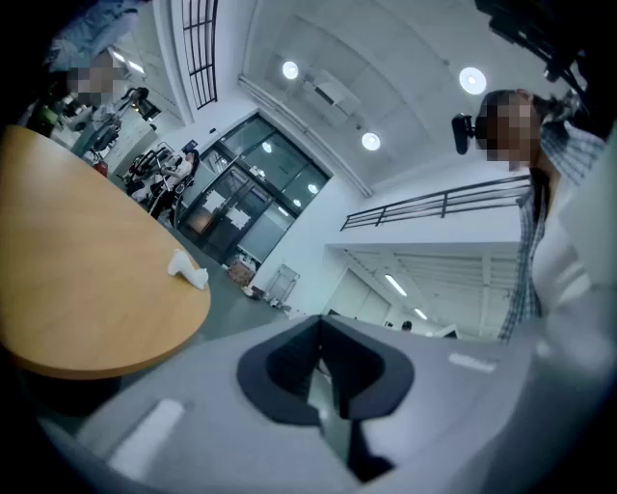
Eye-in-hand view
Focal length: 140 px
**distance camera the point at 370,121
I need it in m. Format: JSON**
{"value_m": 2.94}

**distance camera the point at 289,145
I need it in m. Format: JSON**
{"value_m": 3.90}

**distance camera the point at 416,324
I need it in m. Format: JSON**
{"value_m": 4.40}

**distance camera the point at 336,248
I need it in m. Format: JSON**
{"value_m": 4.11}

**distance camera the point at 307,253
I need it in m. Format: JSON**
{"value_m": 3.93}

**distance camera the point at 314,293
I need it in m. Format: JSON**
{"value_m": 3.98}

**How far does the point at 434,312 lie from the point of view of this shot, in m? Format: JSON**
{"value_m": 3.75}

